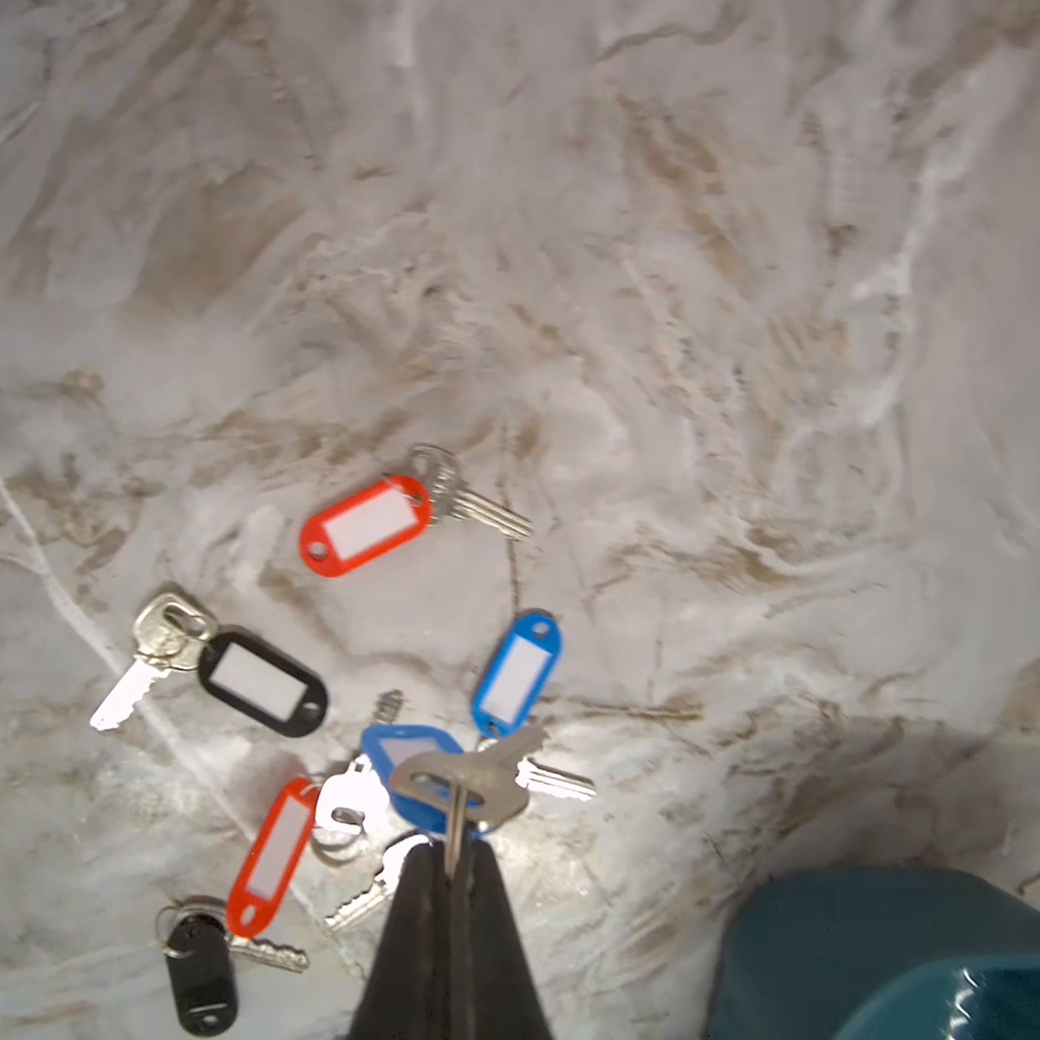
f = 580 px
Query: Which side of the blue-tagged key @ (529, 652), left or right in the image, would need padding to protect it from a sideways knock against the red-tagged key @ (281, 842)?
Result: Left.
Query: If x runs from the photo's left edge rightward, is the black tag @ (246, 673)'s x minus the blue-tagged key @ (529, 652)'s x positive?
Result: No.
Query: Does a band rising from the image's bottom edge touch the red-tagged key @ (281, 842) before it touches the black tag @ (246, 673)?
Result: Yes.
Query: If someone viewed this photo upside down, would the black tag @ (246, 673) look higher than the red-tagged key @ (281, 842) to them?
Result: No.
